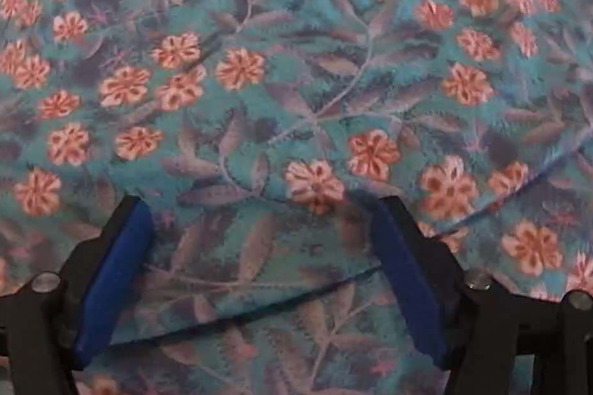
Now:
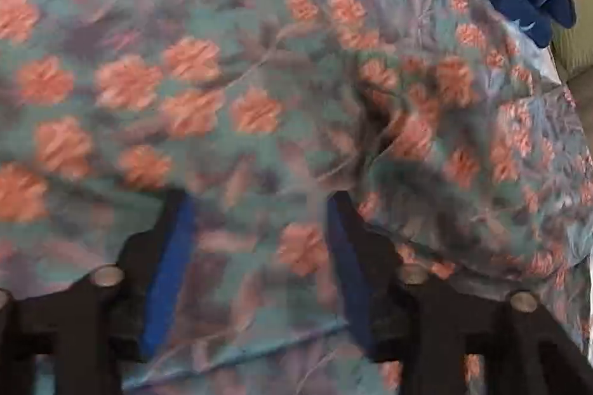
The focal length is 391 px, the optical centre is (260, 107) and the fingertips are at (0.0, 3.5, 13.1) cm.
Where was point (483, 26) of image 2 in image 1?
out of view
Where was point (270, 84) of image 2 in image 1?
[249, 43]
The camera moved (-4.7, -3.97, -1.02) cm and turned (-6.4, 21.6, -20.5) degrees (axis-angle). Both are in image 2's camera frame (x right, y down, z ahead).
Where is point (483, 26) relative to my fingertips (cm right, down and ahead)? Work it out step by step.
Match in image 1: out of view, so can't triangulate
Estimated depth ~ 25.1 cm
Right of the camera ~ 16.5 cm
Down from the camera ~ -6.0 cm
From the fingertips = (right, down, depth) - fingertips = (16.5, -6.0, 25.1) - (0.0, 3.5, 13.1) = (16.5, -9.5, 12.0) cm
Between the fingers? no
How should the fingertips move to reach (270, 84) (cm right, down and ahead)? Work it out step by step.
Match in image 1: (249, 43)
Lens distortion: small
Without the rotation = (249, 43) rotated by (6.4, -21.6, 20.5) degrees = (128, -37)
Disparity in x = 128 - 270 = -142 px
Pixels from centre = 128 - 260 = -132 px
Depth = (focal length * move right - pixels from centre * move ahead) / disparity = (391 * (-4.7) - (-132) * (-1.02)) / (-142) = (-1837.7 - 134.64) / (-142) = -1972.34 / (-142) = 13.9 cm
Right of the camera = (x - centre x) * depth / focal length = (270 - 260) * 13.9 / 391 = 0.4 cm
Down from the camera = (y - centre y) * depth / focal length = (84 - 107) * 13.9 / 391 = -0.8 cm
From the fingertips = (right, down, depth) - fingertips = (0.4, -0.8, 13.9) - (0.0, 3.5, 13.1) = (0.4, -4.3, 0.8) cm
Between the fingers? no
